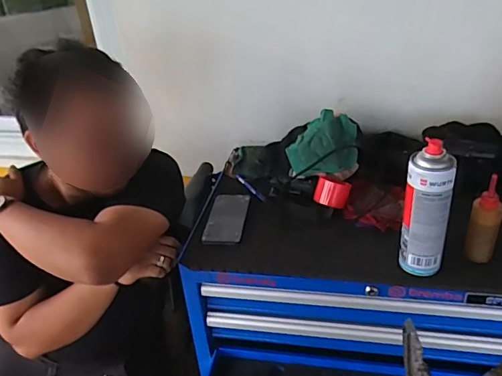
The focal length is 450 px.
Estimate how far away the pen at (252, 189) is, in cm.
102.1
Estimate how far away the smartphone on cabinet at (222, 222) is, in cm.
92.8
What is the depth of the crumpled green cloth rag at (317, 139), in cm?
99.0
